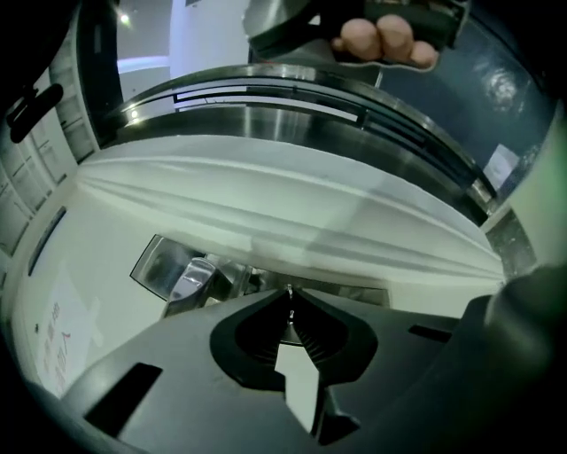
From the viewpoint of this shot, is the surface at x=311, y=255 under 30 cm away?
Yes.
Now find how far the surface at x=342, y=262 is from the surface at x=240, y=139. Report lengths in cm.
36.9 cm.
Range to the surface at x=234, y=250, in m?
0.144 m.
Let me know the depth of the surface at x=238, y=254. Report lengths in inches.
5.6 in.
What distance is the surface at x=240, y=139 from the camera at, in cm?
31.1 cm.
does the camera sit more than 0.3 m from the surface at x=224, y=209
No.
